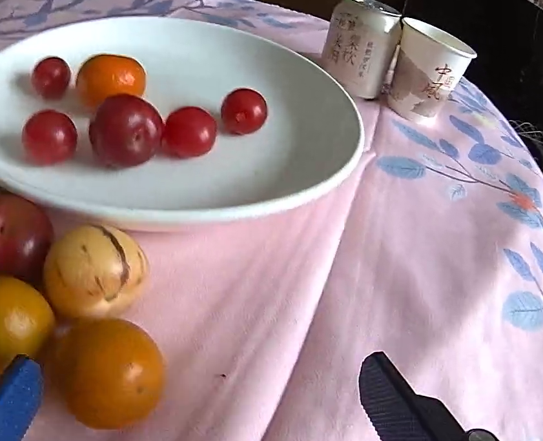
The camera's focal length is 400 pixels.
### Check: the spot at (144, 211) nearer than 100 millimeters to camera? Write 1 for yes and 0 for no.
0

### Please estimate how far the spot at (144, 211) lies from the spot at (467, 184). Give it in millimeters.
242

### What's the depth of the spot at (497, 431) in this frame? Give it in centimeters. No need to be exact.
14

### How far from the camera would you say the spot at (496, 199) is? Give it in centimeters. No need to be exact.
27

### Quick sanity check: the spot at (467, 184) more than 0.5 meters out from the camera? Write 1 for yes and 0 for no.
0

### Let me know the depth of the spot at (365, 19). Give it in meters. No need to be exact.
0.30

